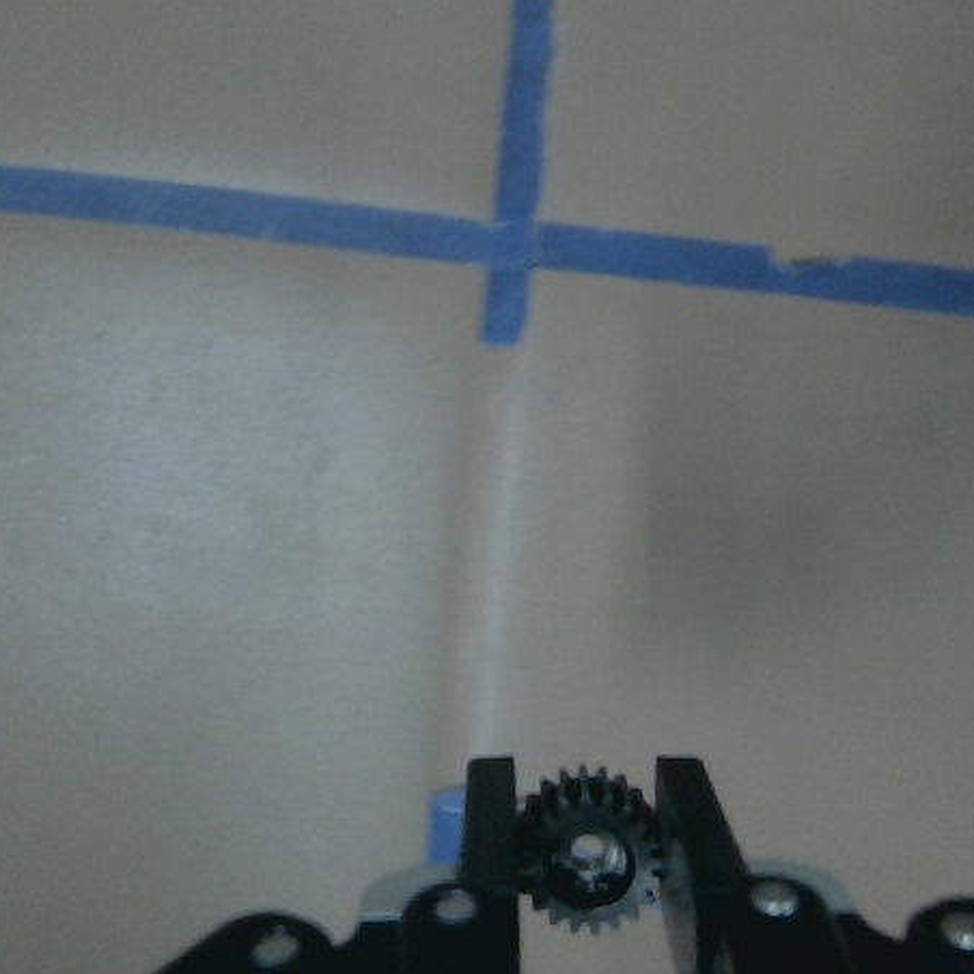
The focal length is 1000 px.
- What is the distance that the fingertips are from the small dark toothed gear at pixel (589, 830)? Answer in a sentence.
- From the end effector fingertips to the small dark toothed gear at pixel (589, 830) it is 2.1 cm.
